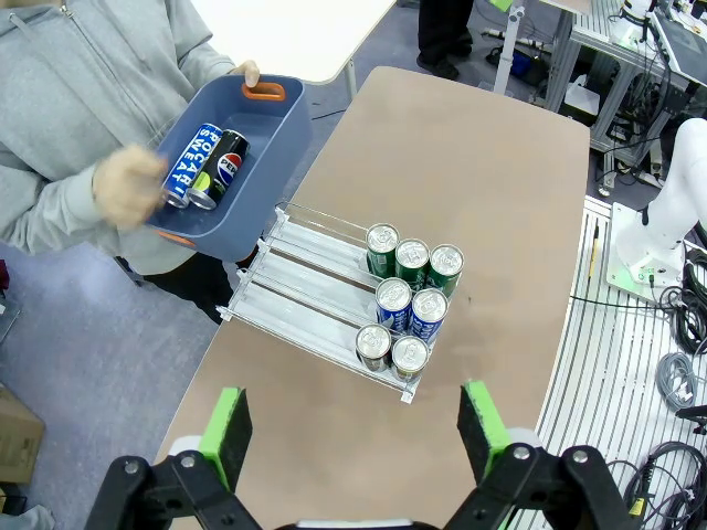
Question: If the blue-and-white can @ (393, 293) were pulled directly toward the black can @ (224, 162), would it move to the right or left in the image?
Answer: left

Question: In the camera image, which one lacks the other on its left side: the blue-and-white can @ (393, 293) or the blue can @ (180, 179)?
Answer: the blue can

